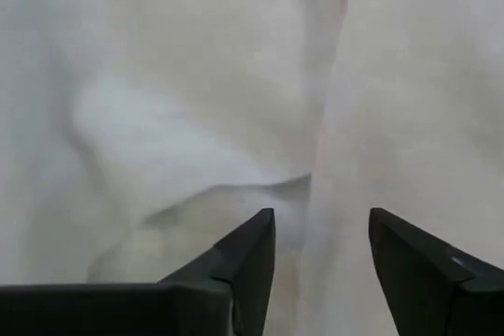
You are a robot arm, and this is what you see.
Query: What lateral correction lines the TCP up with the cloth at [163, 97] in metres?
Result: 0.071 m left
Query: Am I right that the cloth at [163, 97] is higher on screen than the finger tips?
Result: yes
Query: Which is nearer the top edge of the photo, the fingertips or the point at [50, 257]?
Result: the fingertips
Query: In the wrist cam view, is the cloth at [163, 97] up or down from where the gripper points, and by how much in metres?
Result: 0.039 m up
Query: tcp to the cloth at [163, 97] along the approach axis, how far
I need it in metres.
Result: 0.048 m
